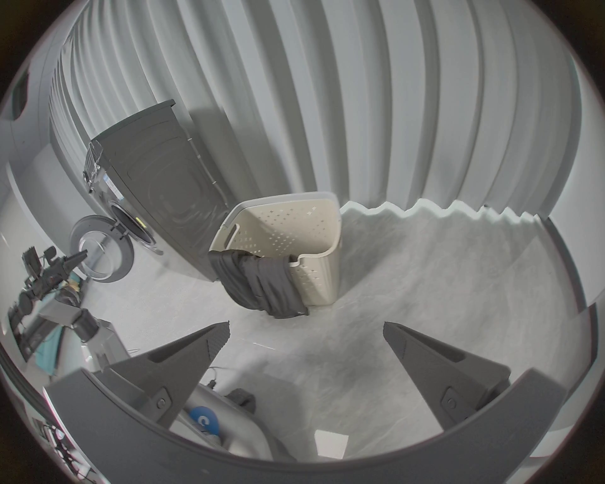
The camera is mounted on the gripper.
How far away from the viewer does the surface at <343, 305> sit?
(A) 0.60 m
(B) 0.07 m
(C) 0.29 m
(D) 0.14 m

(A) 0.60 m

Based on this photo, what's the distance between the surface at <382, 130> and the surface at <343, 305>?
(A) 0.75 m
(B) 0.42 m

(A) 0.75 m

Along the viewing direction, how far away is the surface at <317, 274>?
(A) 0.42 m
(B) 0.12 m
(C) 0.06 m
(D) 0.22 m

(A) 0.42 m

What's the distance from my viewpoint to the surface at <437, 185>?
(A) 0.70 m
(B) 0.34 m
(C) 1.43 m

(A) 0.70 m

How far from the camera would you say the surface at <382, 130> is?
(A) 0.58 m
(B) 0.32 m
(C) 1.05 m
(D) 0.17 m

(A) 0.58 m

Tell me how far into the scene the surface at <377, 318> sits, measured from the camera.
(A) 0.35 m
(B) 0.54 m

(B) 0.54 m

